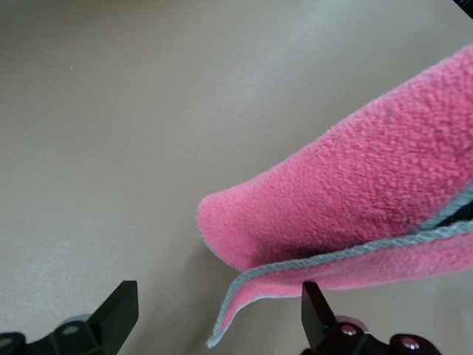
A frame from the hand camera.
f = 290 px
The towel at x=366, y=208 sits 9.1 centimeters from the gripper's fingertips.
